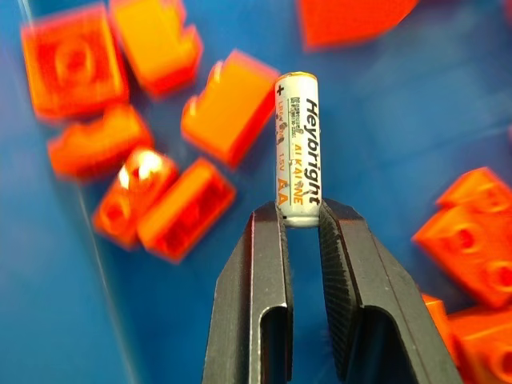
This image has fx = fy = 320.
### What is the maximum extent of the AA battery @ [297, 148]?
Probably 5cm.

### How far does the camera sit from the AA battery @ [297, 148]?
Estimated at 10cm.

